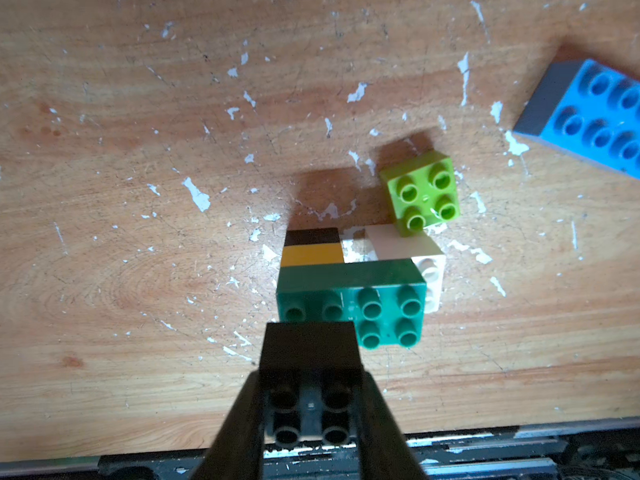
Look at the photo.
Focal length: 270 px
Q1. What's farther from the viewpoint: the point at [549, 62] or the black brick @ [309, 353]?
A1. The point at [549, 62]

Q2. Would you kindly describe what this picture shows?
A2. The picture looks down on a scuffed wooden surface with several colourful toy building bricks, including green, lime, white, yellow and blue ones, while a black brick is held by a dark gripper at the bottom.

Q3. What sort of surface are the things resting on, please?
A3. They are resting on a worn wooden surface with scratches and pale chipped marks.

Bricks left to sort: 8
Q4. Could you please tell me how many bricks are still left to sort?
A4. There are 8 bricks left to sort.

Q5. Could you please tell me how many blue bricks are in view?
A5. There is one blue brick in view.

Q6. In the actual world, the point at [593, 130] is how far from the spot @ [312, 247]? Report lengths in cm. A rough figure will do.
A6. Roughly 14 centimetres

